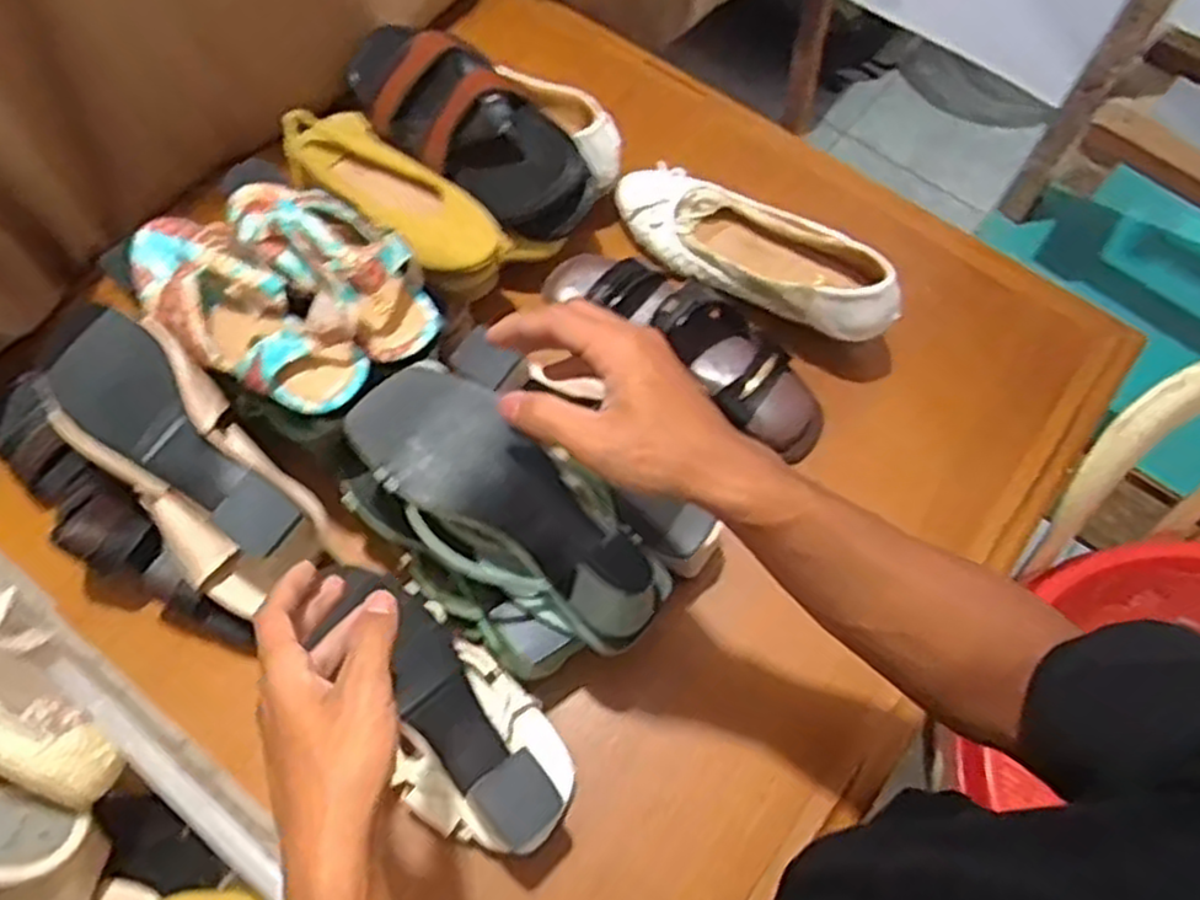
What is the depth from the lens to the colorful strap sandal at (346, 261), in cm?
62.7
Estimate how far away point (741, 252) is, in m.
0.725
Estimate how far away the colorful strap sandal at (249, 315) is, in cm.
60.5
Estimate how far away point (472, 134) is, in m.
0.717
